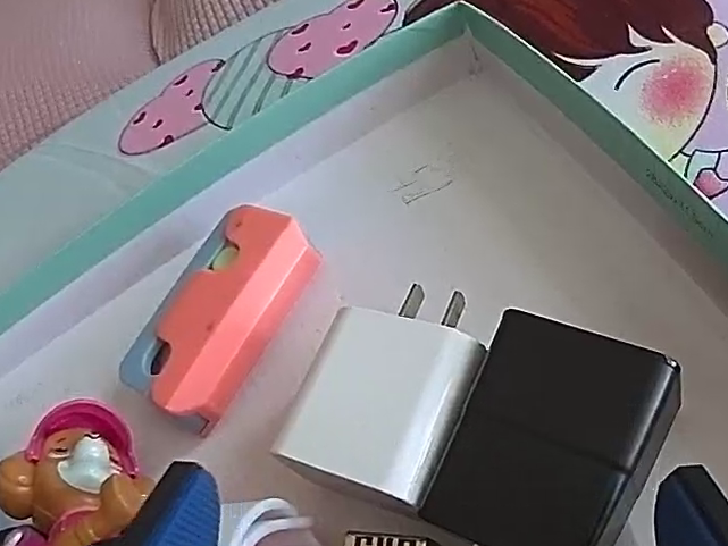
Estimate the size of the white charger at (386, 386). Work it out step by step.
True size ≈ 4.4 cm
Edge pixels: (340, 488), (418, 318)
Size in the image = √((418 - 340)² + (488 - 318)²) = 187 px
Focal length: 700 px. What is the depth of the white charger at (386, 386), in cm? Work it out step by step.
Depth = focal length · true size / size in the image = 700 · 4.4 / 187 = 16.5 cm
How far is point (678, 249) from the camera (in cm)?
18.1
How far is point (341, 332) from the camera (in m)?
0.17
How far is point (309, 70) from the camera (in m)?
0.28
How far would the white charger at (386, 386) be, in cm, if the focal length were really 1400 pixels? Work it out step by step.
Depth = focal length · true size / size in the image = 1400 · 4.4 / 187 = 32.9 cm
